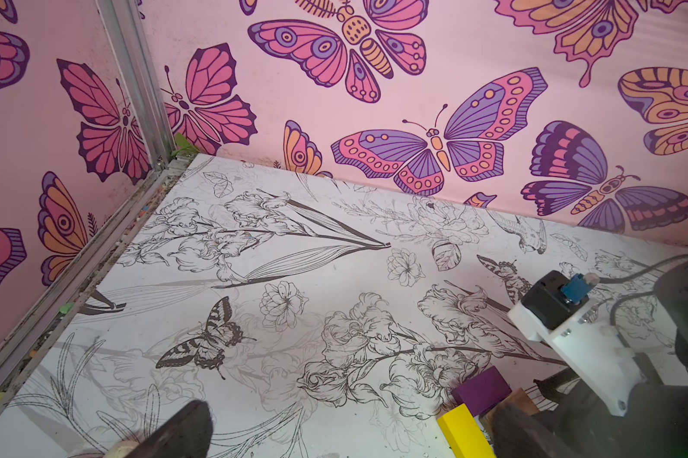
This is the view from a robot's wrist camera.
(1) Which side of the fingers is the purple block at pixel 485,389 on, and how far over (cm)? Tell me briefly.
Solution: About 14.1cm right, I think.
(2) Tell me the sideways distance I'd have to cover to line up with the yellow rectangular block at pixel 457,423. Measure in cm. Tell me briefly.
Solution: Maybe 10.1cm right.
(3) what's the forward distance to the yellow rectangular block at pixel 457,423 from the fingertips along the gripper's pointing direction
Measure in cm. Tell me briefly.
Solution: Approximately 11.8cm.
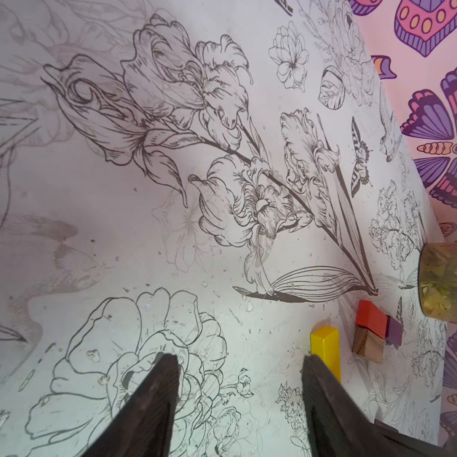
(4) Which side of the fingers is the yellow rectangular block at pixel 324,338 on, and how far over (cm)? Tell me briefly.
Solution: About 8.0cm right, I think.
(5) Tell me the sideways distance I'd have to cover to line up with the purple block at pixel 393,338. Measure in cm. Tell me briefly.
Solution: Maybe 21.7cm right.
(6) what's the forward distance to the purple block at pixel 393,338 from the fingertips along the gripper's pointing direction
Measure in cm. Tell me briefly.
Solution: Approximately 19.6cm.
